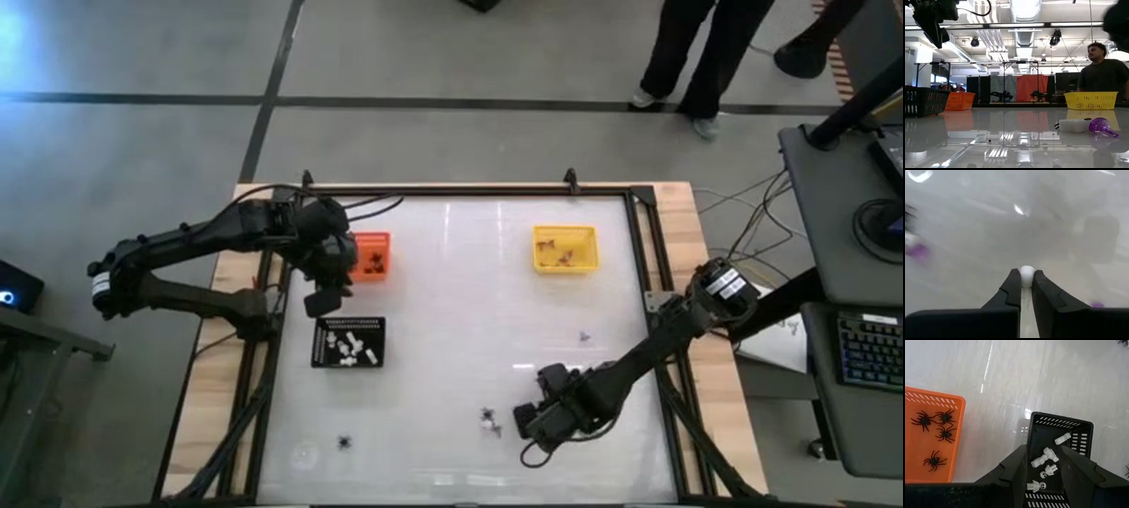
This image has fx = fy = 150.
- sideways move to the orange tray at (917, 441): left 19 centimetres
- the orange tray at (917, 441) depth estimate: 24 centimetres
